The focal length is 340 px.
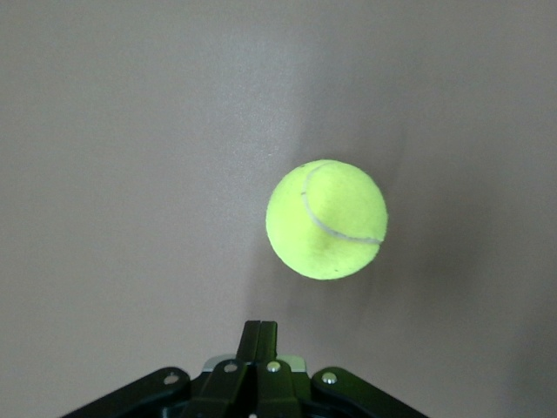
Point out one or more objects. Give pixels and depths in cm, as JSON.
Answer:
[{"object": "tennis ball", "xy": [326, 219], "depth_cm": 16.2}]

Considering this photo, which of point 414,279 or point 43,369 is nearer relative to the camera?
point 414,279

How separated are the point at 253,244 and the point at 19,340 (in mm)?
192

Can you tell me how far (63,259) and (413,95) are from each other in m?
0.261

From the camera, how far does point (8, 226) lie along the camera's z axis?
0.240m

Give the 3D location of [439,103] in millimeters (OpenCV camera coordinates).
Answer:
(96, -67, 204)

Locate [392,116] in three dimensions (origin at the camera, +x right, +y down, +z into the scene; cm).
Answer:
(6.9, -5.9, 20.7)

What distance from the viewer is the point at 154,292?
0.767 ft

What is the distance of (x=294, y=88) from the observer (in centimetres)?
21.1

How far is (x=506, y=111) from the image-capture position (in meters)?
0.200

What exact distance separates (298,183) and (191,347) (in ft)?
0.475

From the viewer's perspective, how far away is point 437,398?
221 millimetres

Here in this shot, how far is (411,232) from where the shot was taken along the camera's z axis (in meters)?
0.213

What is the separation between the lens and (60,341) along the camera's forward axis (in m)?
0.245

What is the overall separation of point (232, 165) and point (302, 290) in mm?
94

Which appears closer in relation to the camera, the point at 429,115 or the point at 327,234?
the point at 327,234

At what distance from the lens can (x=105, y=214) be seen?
23.2 centimetres
